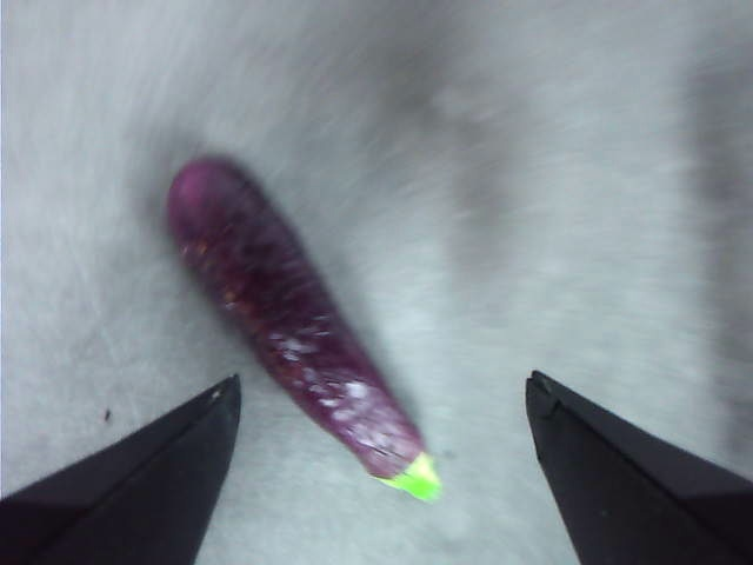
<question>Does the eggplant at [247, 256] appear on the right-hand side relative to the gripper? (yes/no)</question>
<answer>No.</answer>
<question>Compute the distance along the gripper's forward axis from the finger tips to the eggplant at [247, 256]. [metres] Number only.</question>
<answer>0.087</answer>
